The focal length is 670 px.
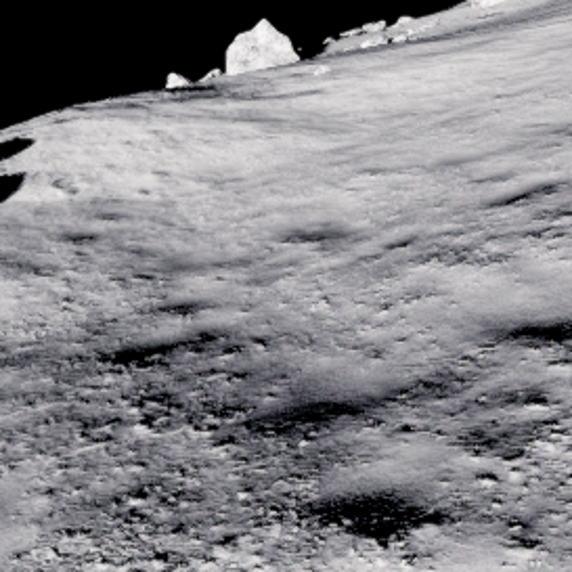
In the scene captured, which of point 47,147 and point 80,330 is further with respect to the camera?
point 47,147

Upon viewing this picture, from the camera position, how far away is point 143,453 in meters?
4.75

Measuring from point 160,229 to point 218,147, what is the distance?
12.6 ft

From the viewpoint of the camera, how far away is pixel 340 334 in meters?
5.81

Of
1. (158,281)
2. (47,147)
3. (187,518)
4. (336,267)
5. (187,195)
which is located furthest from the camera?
(47,147)

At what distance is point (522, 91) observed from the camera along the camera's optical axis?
1205 centimetres

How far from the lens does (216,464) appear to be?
14.4 feet

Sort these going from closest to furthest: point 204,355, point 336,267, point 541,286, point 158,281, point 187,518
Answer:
point 187,518 → point 541,286 → point 204,355 → point 336,267 → point 158,281

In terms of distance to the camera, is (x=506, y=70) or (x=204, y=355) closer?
(x=204, y=355)

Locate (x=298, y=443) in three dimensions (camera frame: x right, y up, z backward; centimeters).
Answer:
(11, -96, -438)

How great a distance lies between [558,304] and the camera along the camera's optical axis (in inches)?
193

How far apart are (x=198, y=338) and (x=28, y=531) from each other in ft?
8.05

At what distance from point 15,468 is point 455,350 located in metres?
3.04

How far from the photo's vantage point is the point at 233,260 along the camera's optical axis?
8469mm

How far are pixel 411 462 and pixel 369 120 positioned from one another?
34.9ft

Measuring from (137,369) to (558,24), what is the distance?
54.5ft

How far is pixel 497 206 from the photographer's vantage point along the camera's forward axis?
24.0ft

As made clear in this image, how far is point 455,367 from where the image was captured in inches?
184

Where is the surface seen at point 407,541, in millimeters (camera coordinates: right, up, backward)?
(604, -1209, -3319)

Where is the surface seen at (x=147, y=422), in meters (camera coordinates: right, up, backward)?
(-0.92, -0.92, -5.15)

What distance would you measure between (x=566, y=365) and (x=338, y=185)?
20.1ft

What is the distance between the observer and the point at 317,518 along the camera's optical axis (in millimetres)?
3664

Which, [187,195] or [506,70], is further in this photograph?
[506,70]
